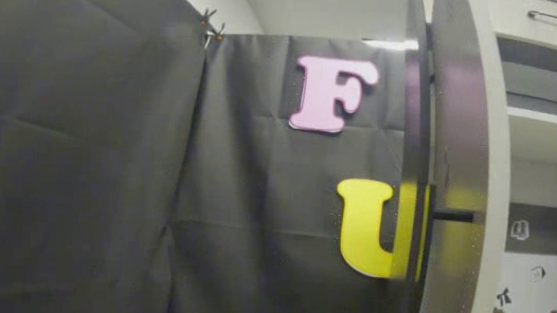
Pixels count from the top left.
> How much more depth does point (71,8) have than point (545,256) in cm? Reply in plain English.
The extra depth of point (71,8) over point (545,256) is 12.8cm.
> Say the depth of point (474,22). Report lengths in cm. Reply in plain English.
Relative to the camera, point (474,22) sits at a depth of 23.2cm.
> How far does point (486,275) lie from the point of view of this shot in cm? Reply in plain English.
Relative to the camera, point (486,275) sits at a depth of 17.8cm.
